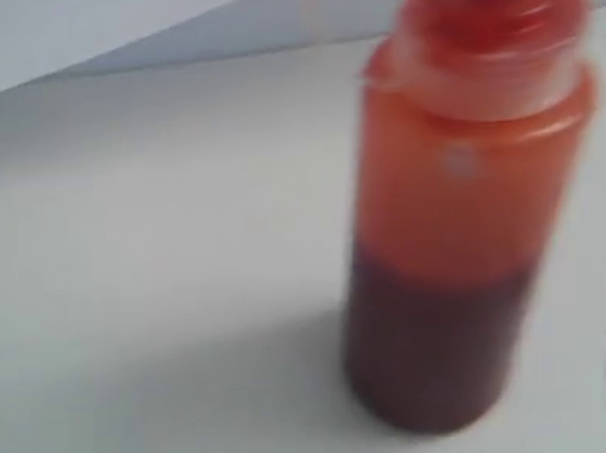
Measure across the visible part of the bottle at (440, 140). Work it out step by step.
Actual size: about 6.3 cm
Edge pixels: (362, 115), (566, 181)
Size in the image = sqrt((566 - 362)^2 + (181 - 115)^2) = 214 px
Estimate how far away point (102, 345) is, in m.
0.339
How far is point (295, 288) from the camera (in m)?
0.361
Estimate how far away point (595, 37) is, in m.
0.512
